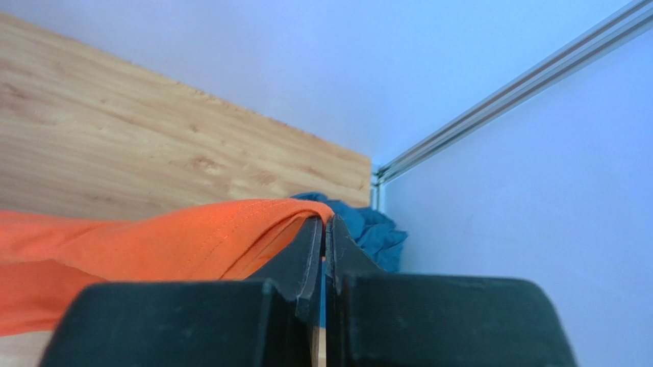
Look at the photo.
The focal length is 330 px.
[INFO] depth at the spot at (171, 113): 0.602 m.
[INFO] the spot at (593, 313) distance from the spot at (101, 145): 0.714 m.
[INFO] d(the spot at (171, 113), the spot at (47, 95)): 0.181 m.
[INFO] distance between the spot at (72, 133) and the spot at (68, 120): 0.023 m.
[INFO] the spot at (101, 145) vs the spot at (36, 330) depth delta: 0.117 m.
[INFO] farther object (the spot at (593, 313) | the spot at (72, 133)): The spot at (72, 133).
